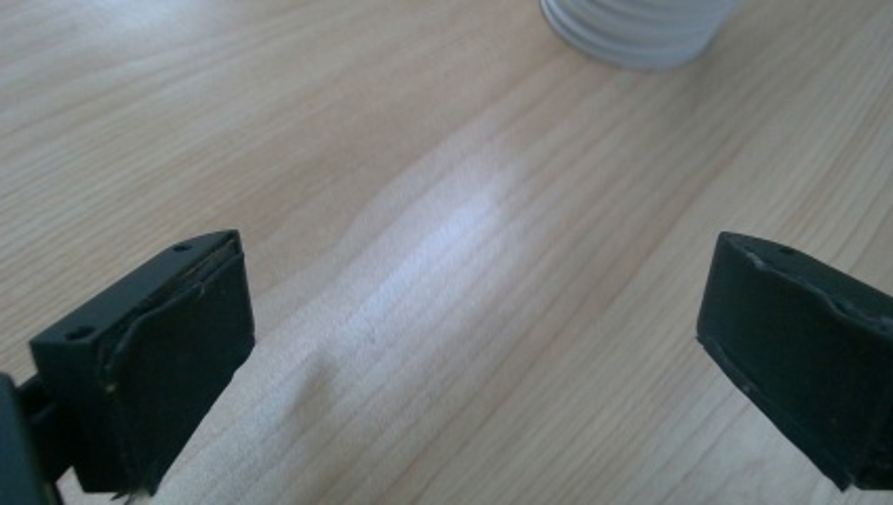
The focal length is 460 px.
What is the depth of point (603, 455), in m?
0.114
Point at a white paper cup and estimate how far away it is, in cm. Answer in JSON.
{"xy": [641, 34], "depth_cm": 16.2}
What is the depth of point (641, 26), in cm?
15.9
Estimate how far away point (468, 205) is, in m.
0.144
